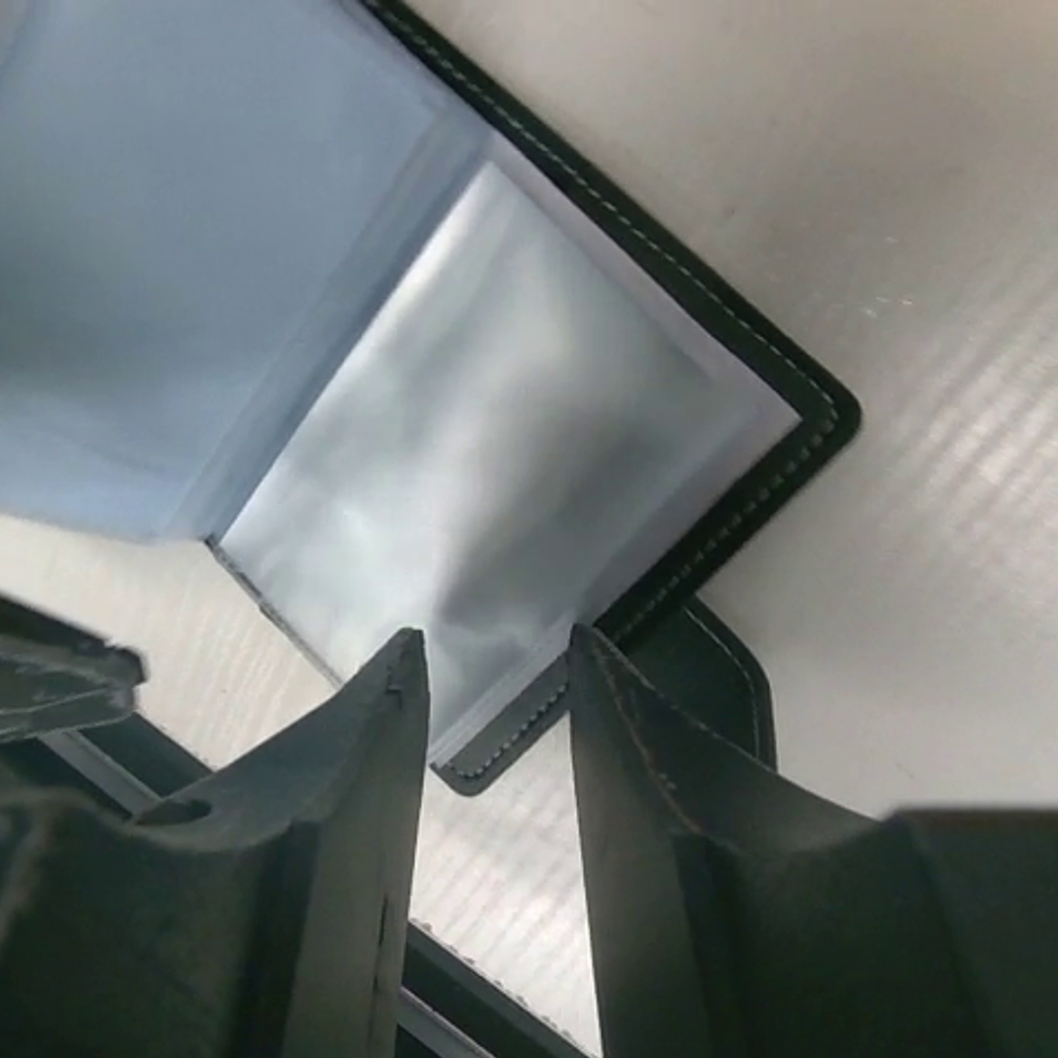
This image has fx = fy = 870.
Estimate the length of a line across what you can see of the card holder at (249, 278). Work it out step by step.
Real size ≈ 10.3 cm
Edges: (241, 580), (496, 87)
Apparent size = √((496 − 241)² + (580 − 87)²) = 555 px
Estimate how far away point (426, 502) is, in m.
0.15
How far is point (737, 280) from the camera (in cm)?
13.2
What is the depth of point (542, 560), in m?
0.15
